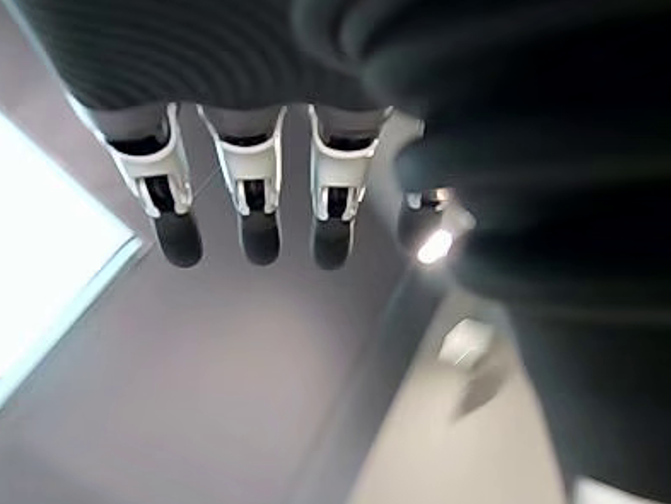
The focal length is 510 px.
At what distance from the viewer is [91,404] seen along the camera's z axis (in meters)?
1.258

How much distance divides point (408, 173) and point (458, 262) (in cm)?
1.4

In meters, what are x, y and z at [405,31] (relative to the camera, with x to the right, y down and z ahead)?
(0.008, -0.025, 0.064)

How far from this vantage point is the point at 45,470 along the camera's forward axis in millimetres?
1180

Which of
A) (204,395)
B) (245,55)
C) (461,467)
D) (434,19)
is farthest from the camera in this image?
(204,395)

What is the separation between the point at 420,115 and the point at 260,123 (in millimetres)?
73

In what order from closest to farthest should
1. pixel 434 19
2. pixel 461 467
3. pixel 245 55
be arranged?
pixel 434 19 < pixel 245 55 < pixel 461 467

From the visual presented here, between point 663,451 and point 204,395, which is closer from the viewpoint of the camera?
point 663,451

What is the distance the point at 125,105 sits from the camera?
0.093m

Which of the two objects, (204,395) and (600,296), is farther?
(204,395)

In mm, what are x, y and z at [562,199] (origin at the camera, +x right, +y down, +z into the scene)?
(27, -6, 66)

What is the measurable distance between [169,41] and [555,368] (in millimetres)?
74

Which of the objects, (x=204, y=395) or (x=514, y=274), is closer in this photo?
(x=514, y=274)

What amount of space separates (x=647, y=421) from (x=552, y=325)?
0.018m

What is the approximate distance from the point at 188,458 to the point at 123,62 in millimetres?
1362

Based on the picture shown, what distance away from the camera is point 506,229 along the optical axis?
0.071 m

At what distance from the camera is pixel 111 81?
3.42 inches

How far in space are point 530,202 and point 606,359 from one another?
23 millimetres

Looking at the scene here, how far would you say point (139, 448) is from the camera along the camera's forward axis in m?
1.249

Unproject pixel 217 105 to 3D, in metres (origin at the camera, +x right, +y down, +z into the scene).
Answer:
(-0.021, -0.025, 0.091)

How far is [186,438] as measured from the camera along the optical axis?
4.216ft

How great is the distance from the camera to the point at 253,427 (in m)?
1.332

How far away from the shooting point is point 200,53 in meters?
0.081
